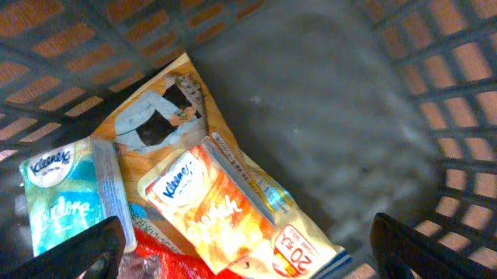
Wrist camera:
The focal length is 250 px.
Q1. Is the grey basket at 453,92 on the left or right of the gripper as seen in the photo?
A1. right

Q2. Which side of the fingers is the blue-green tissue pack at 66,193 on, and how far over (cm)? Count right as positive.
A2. -10.6

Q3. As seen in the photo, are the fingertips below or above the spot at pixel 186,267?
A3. above

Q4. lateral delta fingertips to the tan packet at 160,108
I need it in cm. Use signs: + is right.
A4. -6.4

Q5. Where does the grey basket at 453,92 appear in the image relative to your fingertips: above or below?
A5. above

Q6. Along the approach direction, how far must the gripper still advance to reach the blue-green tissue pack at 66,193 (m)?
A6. 0.046

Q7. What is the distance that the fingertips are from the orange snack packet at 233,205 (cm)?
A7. 6.1

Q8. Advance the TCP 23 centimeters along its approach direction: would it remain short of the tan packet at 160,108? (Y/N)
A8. N

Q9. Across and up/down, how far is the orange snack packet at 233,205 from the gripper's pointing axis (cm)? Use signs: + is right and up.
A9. -0.9, -3.3

